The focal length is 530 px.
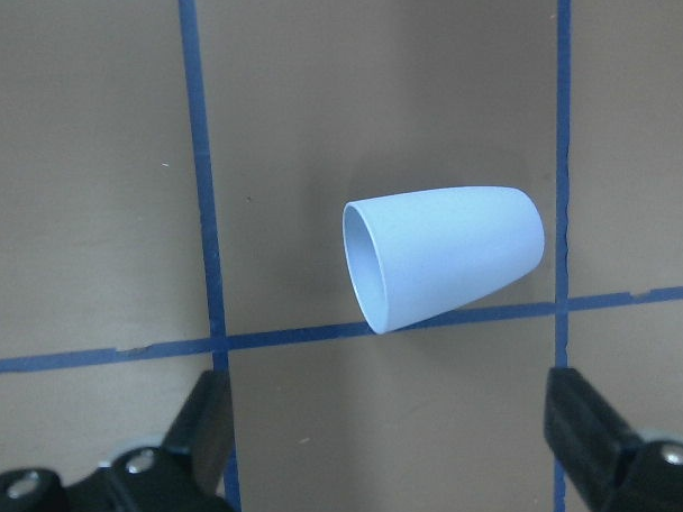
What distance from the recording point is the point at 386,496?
1.236 feet

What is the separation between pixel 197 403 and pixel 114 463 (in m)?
0.03

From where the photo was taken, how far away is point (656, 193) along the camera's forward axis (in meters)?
0.37

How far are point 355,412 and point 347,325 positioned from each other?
0.06 m

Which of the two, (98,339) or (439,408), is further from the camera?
(439,408)

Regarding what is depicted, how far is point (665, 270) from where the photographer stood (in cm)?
38.2

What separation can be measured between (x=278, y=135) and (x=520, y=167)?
0.539 feet

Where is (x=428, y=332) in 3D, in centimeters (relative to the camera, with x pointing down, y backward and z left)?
(5.3, -36.3, -6.0)

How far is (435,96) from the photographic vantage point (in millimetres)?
340

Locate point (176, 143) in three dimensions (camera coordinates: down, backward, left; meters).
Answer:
(-0.069, -0.322, 0.100)

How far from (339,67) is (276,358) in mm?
192

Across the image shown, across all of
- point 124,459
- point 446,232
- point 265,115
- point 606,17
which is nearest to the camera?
point 124,459

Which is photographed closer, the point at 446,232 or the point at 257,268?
the point at 446,232

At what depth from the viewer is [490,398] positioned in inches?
14.84

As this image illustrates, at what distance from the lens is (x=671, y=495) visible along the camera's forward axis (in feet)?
0.28

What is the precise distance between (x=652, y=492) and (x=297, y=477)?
31.1cm

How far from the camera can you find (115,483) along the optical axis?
95 millimetres

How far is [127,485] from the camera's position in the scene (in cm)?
9.3

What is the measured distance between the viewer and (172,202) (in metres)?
0.33

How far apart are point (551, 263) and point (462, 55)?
0.15 metres

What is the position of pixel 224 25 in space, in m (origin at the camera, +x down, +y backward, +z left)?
(-0.139, -0.317, 0.070)

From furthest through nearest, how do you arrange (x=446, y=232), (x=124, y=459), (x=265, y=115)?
(x=265, y=115)
(x=446, y=232)
(x=124, y=459)

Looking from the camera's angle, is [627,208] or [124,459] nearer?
[124,459]
